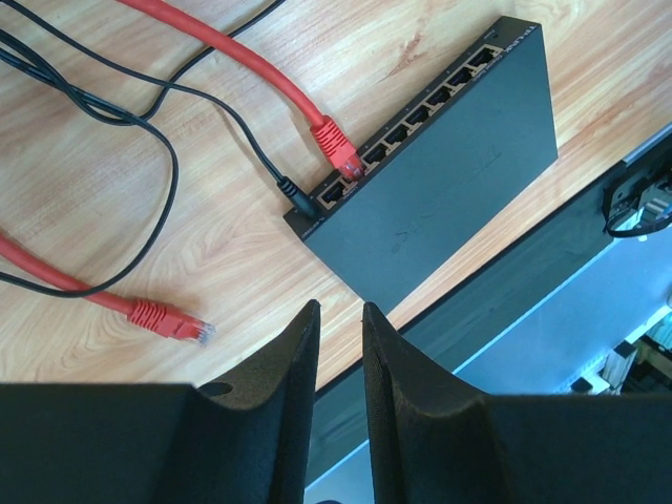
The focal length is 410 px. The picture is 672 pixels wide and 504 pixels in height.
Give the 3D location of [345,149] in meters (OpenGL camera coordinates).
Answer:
(0.001, 0.050, -0.193)

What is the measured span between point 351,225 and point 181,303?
9.9 centimetres

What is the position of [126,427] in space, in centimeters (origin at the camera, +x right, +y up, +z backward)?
(-1.6, -1.3, -3.1)

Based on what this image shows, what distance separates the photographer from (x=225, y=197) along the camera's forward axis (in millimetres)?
194

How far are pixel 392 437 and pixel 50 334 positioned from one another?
0.622ft

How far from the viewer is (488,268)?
35.6 centimetres

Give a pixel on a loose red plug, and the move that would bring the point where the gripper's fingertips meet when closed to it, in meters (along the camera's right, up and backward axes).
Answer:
[163,318], offset (-0.087, -0.011, -0.052)

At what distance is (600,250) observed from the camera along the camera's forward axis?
1.472 feet

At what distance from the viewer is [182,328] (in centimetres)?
20.8

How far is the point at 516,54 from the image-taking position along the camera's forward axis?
20.2cm

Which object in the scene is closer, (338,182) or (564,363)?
(338,182)

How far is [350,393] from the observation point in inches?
13.92

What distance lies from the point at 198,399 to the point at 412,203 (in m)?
0.20

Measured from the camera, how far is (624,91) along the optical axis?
310mm

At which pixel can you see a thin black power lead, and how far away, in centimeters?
(295,198), 19.3 centimeters

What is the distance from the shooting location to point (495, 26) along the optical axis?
0.699 ft

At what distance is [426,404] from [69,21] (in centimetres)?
15.7

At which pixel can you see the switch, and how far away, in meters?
(447,168), 0.223 meters

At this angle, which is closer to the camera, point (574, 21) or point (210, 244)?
point (210, 244)

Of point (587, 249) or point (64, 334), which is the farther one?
point (587, 249)
